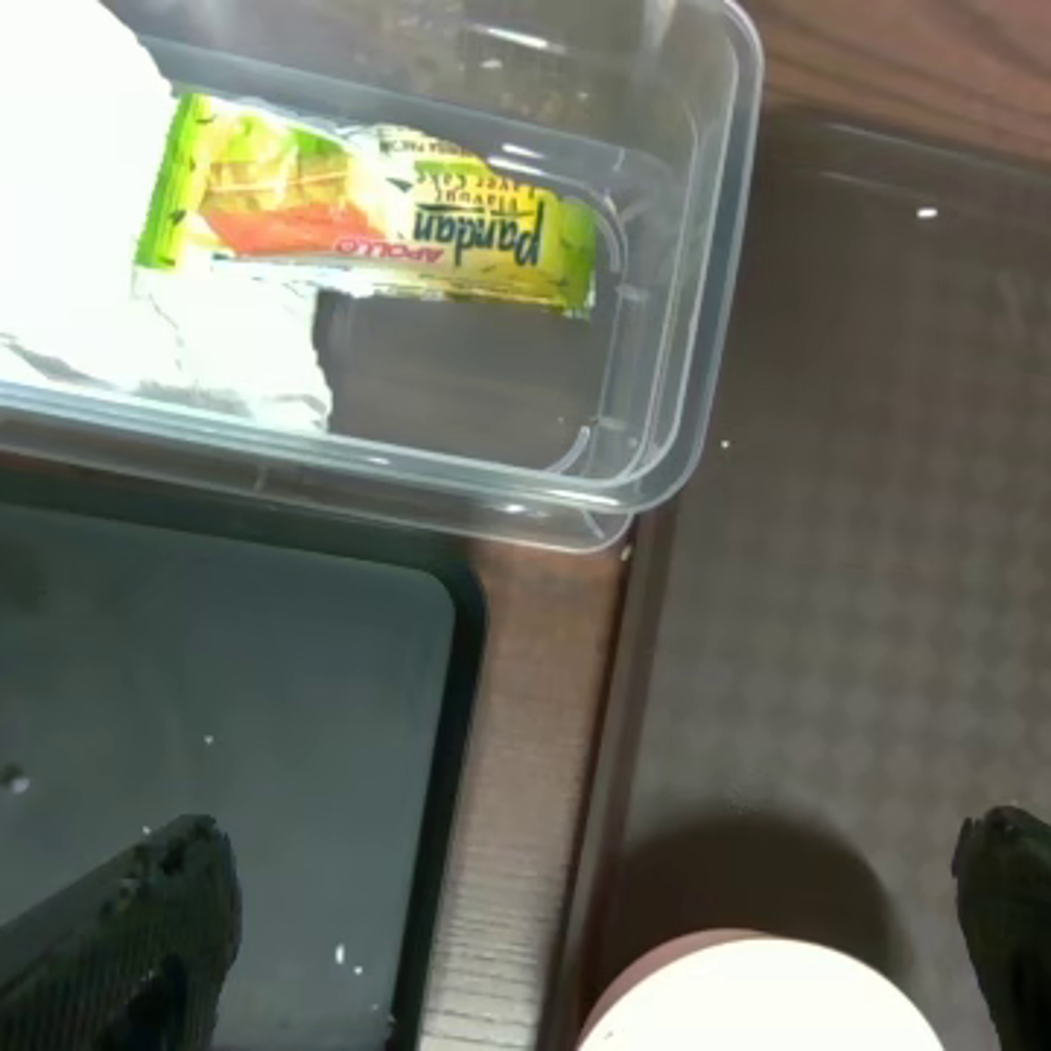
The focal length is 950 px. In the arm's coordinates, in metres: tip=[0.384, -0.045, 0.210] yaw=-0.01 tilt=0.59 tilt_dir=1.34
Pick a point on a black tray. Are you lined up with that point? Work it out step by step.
Black tray: at (275, 716)
Spot straight below the gripper: (490, 711)
Gap right in the image ≈ -0.068 m
Gap up in the image ≈ -0.002 m
Image right, in the arm's axes = (cos(yaw), sin(yaw)) = (cos(-0.01), sin(-0.01)) = (1.000, -0.010)
Image up, in the arm's axes = (-sin(yaw), cos(yaw)) = (0.010, 1.000)
Move = gap right · image right + gap up · image up = -0.068 · (1.000, -0.010) + (-0.002) · (0.010, 1.000) = (-0.068, -0.001) m
New position = tip + move = (0.384, -0.045) + (-0.068, -0.001) = (0.316, -0.046) m
Length of the move = √((-0.068)² + (-0.001)²) = 0.068 m
Lined up (within 0.02 m)? 0.068 ≥ 0.02, so no
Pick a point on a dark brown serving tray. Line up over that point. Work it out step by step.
Dark brown serving tray: at (976, 553)
Spot straight below the gripper: (490, 711)
Gap right in the image ≈ 0.169 m
Gap up in the image ≈ 0.054 m
Image right, in the arm's axes = (cos(yaw), sin(yaw)) = (cos(-0.01), sin(-0.01)) = (1.000, -0.010)
Image up, in the arm's axes = (-sin(yaw), cos(yaw)) = (0.010, 1.000)
Move = gap right · image right + gap up · image up = 0.169 · (1.000, -0.010) + 0.054 · (0.010, 1.000) = (0.170, 0.052) m
New position = tip + move = (0.384, -0.045) + (0.170, 0.052) = (0.554, 0.007) m
Length of the move = √(0.170² + 0.052²) = 0.178 m
Lined up already (within 0.02 m)? 0.178 ≥ 0.02, so no
